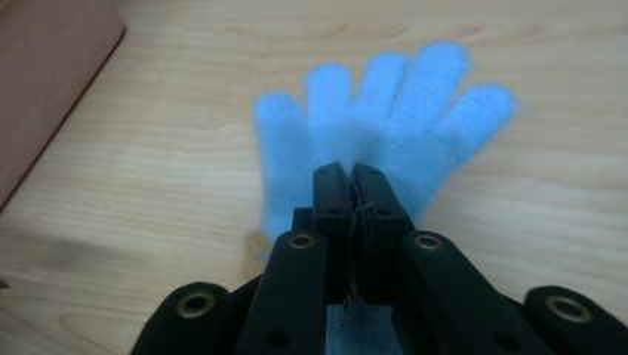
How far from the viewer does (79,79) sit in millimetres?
247

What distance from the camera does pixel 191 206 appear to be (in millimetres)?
189

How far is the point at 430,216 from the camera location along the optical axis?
0.162 m

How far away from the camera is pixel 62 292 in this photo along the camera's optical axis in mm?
178

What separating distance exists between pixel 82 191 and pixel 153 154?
51mm

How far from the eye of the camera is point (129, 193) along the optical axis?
20.1cm

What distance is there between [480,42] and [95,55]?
288 millimetres

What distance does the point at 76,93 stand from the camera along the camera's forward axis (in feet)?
0.808

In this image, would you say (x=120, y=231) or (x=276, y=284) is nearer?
(x=276, y=284)

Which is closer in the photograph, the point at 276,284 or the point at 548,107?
the point at 276,284

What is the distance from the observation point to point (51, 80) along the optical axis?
0.227m

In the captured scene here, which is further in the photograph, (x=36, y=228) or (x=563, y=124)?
(x=36, y=228)

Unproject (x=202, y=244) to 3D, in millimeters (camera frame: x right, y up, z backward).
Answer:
(-61, -37, -176)

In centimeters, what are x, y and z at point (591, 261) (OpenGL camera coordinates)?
(12.2, -3.7, -14.0)

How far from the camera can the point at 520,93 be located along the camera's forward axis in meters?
0.185

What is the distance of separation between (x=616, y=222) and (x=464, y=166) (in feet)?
0.225
